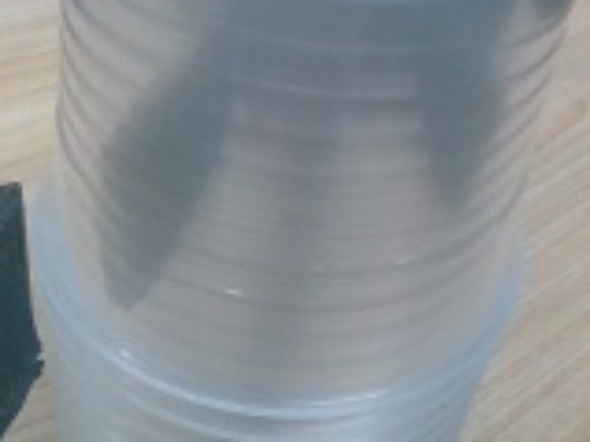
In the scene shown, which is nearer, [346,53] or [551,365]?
[346,53]

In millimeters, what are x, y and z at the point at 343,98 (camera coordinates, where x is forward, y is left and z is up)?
(78, -5, 12)

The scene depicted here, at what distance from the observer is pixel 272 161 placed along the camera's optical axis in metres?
0.082

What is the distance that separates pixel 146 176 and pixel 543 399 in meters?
0.163

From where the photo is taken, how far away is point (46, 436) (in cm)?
19.0

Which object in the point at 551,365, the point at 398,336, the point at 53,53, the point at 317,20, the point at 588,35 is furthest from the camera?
the point at 588,35

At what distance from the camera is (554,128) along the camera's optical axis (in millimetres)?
320

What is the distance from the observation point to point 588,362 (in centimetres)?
23.0

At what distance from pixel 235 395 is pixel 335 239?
0.081 feet

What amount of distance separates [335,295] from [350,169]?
1.6 centimetres

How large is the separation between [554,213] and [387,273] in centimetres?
20.6

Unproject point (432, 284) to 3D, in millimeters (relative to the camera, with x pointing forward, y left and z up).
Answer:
(95, -16, -7)

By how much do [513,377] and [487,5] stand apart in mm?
164

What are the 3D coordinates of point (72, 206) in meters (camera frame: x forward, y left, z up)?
(0.099, 0.028, 0.002)

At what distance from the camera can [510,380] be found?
8.72 inches

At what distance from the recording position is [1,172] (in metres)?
0.259

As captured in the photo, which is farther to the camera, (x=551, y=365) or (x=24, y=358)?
(x=551, y=365)

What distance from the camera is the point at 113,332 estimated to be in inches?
3.98

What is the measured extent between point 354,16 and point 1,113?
0.781 feet

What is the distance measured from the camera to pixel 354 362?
9.5 cm

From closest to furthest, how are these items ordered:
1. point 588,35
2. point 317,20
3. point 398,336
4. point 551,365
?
1. point 317,20
2. point 398,336
3. point 551,365
4. point 588,35

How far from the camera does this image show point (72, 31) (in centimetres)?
8.7
